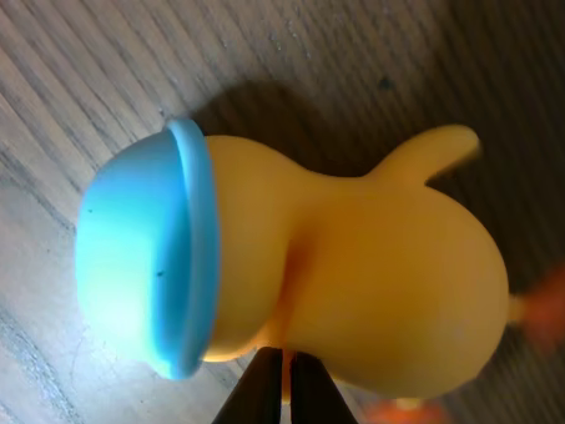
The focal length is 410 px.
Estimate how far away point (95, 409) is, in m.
0.144
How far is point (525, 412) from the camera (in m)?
0.135
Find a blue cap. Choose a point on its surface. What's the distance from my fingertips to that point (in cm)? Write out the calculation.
Where the fingertips would meet: at (275, 368), depth ≈ 9.5 cm
Blue cap: at (147, 226), depth ≈ 7.4 cm
Ahead = object depth − fingertip depth = 7.4 − 9.5 = -2.1 cm
Right of the fingertips ≈ -2.3 cm
Down from the fingertips ≈ -3.3 cm
Straight-line distance = √(ahead² + right² + down²) = √((-2.1)² + (-2.3)² + (-3.3)²) = 4.5 cm
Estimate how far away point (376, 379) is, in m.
0.091
